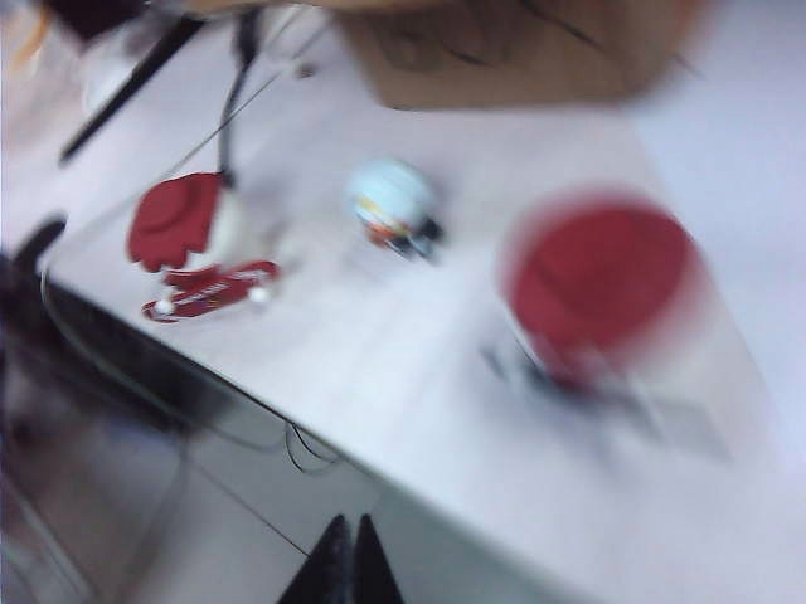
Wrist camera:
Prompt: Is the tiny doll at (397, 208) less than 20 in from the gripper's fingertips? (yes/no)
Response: yes

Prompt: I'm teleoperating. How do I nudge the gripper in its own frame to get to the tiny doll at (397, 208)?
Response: left: 0.1 in, down: 1.0 in and forward: 7.9 in

